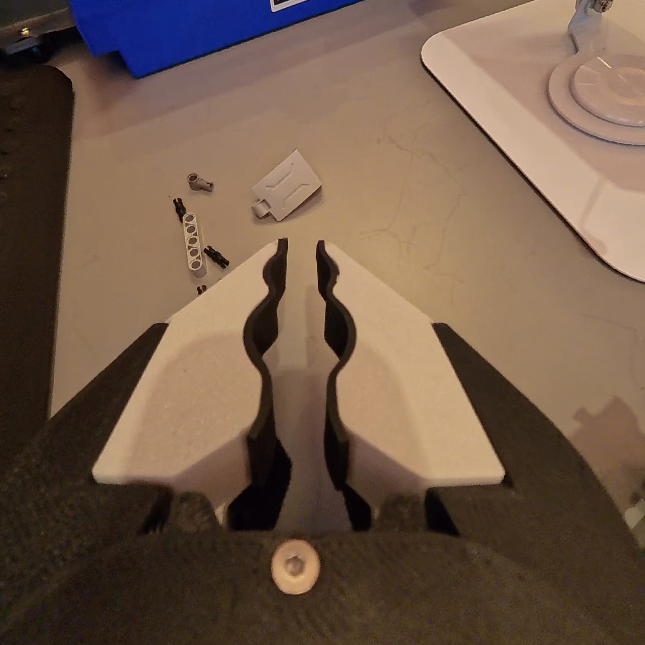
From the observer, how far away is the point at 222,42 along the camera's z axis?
0.287 meters

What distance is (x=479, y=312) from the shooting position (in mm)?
201

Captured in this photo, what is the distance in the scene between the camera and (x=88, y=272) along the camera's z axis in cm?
22.0

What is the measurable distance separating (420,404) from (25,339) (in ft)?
0.647

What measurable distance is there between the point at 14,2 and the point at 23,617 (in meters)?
0.457

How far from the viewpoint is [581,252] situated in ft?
0.692

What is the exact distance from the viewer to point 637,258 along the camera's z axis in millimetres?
205

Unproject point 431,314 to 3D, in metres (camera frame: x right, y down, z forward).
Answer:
(0.051, -0.006, 0.202)

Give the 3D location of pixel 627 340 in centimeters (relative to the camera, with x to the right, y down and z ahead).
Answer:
(13.4, 0.6, 19.3)

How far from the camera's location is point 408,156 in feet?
0.796

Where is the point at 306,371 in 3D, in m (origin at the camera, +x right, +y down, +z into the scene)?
(-0.008, 0.021, 0.194)

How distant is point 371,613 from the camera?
0.163ft

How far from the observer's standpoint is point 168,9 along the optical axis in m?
0.252

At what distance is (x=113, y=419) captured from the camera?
72mm
